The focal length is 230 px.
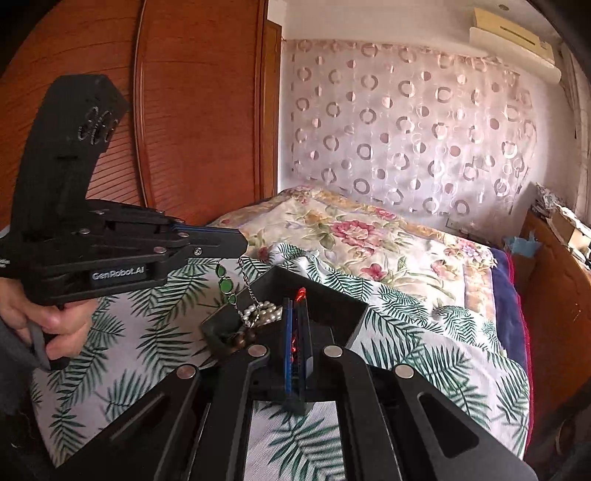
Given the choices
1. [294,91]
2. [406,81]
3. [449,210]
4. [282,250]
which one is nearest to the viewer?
[282,250]

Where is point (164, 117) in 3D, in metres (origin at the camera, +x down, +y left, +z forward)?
(-0.531, 0.523, 0.692)

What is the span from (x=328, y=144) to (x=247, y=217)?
1308mm

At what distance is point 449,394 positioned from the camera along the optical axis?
6.83 inches

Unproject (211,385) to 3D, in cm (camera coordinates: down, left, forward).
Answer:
(4.7, 2.9, 6.6)

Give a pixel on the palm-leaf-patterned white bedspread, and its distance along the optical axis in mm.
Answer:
[436, 355], 223 mm

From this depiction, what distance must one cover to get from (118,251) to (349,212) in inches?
49.78

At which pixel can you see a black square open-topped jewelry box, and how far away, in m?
(325, 296), 0.252 m

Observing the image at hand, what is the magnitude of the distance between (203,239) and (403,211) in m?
2.016

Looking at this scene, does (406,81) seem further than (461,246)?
Yes

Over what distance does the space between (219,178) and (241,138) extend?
0.250 meters

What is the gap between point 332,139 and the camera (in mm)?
1882

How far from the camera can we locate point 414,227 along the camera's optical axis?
1.145 metres

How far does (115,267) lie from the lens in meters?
0.080

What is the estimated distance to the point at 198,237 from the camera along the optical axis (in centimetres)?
13.3

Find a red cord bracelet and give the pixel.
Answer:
(301, 294)

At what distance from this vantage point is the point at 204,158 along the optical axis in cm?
96.0

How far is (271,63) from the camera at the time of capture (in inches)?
61.61

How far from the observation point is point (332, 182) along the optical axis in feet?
6.835

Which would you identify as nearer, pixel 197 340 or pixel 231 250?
pixel 231 250
